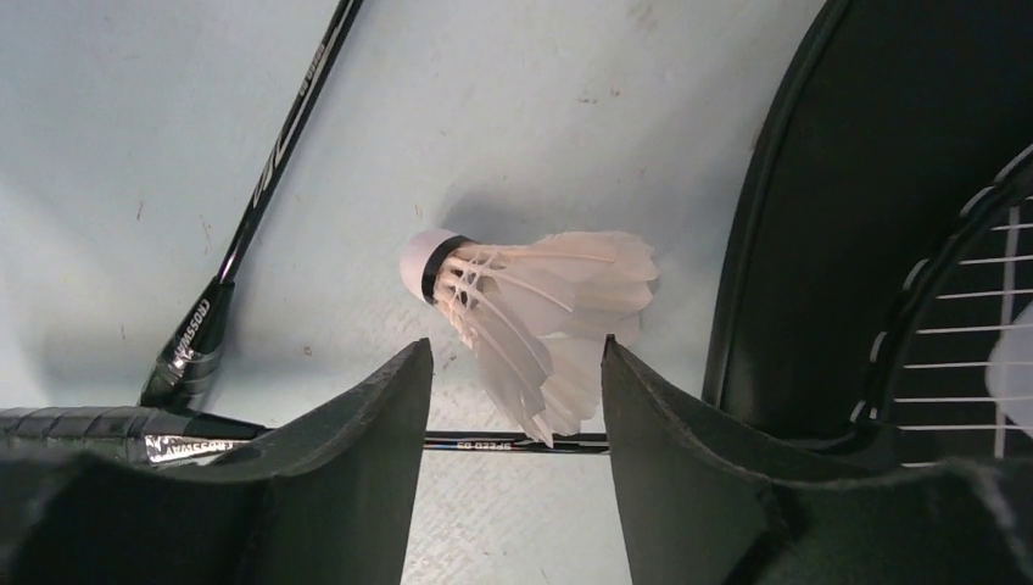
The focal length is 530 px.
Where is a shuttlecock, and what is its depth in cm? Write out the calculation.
Location: (536, 305)
Edges: (473, 351), (628, 232)
Size in the image = sqrt((628 - 473)^2 + (351 - 232)^2) = 195 px
Physical size ≈ 5.6 cm
Distance = focal length * physical size / size in the image = 530 * 5.6 / 195 = 15.2 cm
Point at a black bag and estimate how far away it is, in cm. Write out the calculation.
Location: (841, 183)
Edges: (758, 145), (941, 237)
Size in the image = sqrt((941 - 758)^2 + (237 - 145)^2) = 205 px
Physical size ≈ 5.0 cm
Distance = focal length * physical size / size in the image = 530 * 5.0 / 205 = 12.9 cm
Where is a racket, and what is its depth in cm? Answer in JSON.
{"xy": [961, 329], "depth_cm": 14.0}
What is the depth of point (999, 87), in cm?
12.0
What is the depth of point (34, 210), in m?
0.266
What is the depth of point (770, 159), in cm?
14.1
